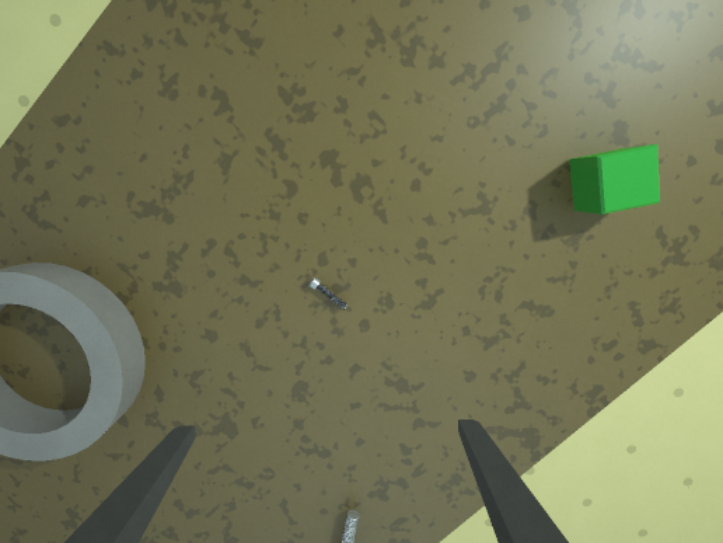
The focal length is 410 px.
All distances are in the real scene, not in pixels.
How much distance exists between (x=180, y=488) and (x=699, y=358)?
0.33m

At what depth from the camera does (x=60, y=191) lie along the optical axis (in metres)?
0.22

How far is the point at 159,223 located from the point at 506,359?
0.705 ft

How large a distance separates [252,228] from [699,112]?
0.24 meters

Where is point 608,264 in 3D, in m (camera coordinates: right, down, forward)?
(0.139, -0.004, 0.231)

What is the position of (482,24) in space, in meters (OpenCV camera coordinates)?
(0.061, -0.124, 0.204)

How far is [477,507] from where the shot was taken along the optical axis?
26.5 cm

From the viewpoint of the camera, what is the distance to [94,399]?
0.22m

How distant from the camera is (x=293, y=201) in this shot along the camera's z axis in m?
0.22

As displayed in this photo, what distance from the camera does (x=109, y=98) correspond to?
0.21m

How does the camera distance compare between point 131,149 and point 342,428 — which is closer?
point 131,149

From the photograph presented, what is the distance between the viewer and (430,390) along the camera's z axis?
24.7 centimetres

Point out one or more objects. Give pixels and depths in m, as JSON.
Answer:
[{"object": "cube", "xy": [615, 180], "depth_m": 0.194}, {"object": "bolt", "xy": [327, 292], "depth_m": 0.228}]

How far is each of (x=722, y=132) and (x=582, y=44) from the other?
8.9 centimetres

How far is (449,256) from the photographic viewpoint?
0.23 m

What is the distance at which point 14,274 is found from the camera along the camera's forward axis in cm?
20.4
